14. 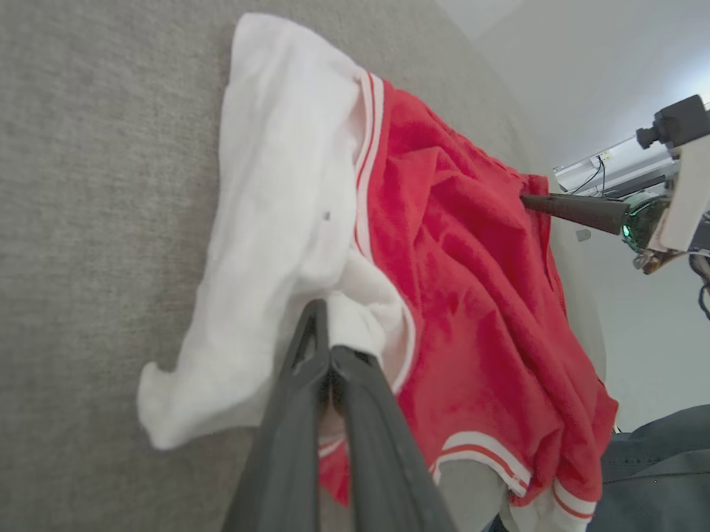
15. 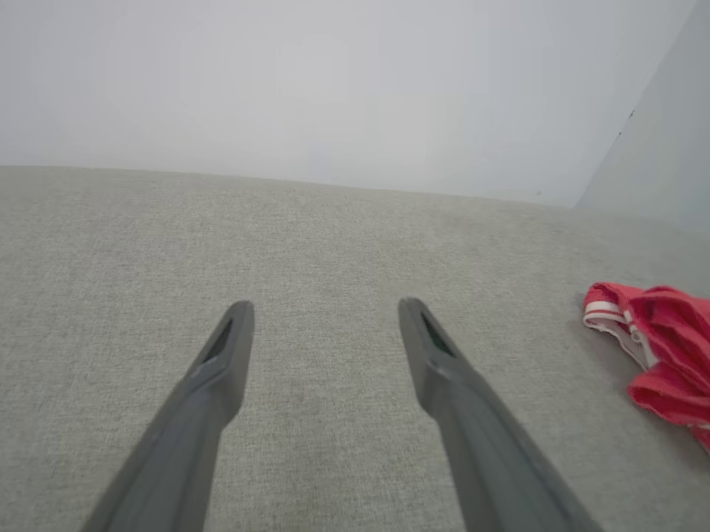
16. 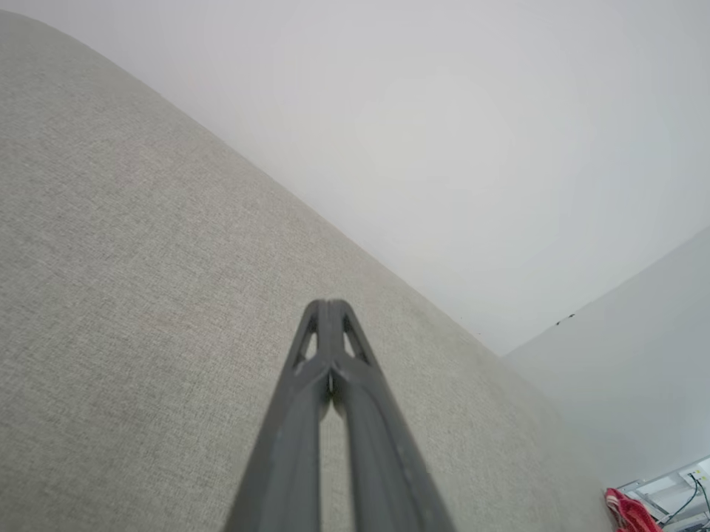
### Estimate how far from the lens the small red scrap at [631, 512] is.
It's roughly 20 inches from the lens.

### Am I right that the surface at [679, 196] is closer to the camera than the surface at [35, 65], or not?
no

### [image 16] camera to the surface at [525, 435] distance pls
About 18 inches.

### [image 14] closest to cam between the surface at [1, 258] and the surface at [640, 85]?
It looks like the surface at [1, 258] is nearer.

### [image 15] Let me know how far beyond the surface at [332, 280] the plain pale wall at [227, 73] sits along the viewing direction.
8 inches behind.

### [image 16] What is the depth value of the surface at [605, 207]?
Roughly 28 inches.

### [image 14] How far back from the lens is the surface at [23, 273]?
Roughly 3 inches from the viewpoint.

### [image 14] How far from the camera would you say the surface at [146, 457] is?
I'd estimate 4 inches.

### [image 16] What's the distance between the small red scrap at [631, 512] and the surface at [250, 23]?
roughly 34 inches

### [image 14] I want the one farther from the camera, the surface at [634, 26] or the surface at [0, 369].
The surface at [634, 26] sits farther back.

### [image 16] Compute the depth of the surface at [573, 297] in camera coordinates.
Its depth is about 33 inches.

